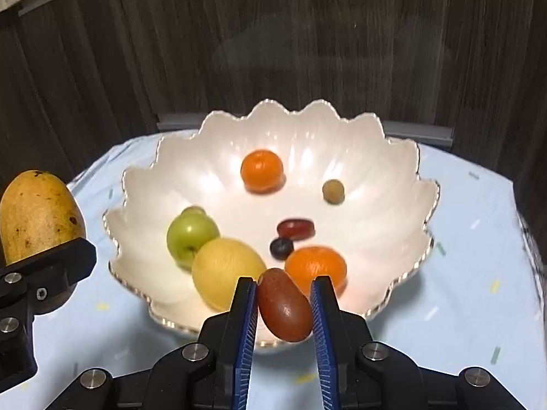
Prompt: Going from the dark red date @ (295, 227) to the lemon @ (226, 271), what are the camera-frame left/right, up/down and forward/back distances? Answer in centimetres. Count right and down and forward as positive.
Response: (-5.0, +2.4, -6.7)

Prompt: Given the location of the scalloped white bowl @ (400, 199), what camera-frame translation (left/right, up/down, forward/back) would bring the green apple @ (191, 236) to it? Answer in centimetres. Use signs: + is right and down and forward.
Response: (+17.8, -3.0, +2.1)

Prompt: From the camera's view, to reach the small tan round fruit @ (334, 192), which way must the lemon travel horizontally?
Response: right

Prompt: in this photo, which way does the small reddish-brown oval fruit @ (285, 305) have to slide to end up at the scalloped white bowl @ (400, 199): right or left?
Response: right

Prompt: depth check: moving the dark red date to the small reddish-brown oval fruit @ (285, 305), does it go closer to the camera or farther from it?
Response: closer

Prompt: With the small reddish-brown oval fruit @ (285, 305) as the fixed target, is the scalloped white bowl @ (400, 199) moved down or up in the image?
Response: down

